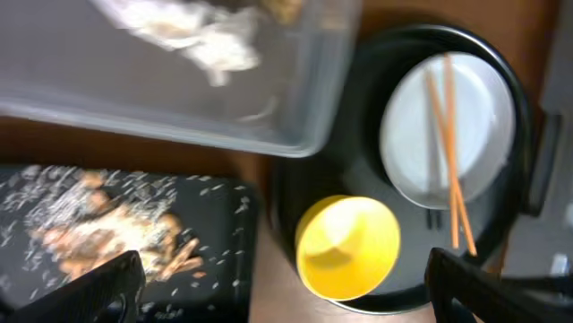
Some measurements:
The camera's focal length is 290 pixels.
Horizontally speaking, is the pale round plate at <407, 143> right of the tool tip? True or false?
True.

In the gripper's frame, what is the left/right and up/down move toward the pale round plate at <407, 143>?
Right 5.8 inches and down 2.5 inches.

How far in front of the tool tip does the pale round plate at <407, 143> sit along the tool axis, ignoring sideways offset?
10.2 inches.

